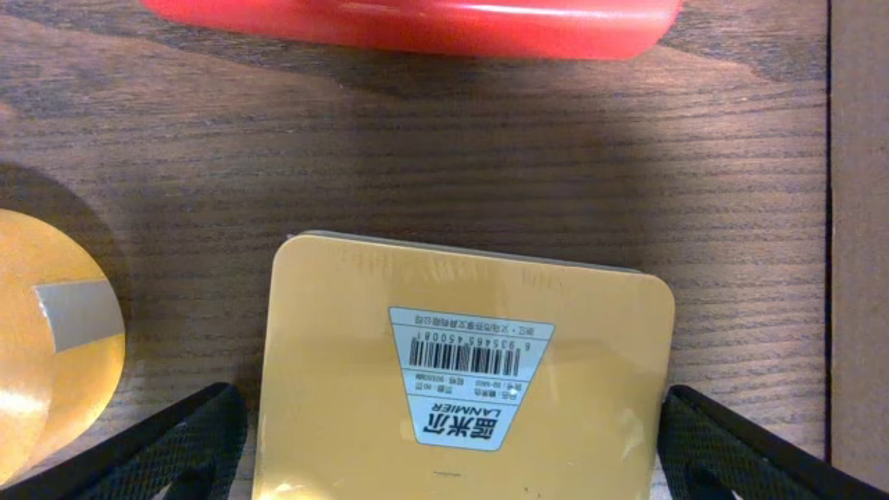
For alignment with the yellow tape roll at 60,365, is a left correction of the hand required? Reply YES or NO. YES
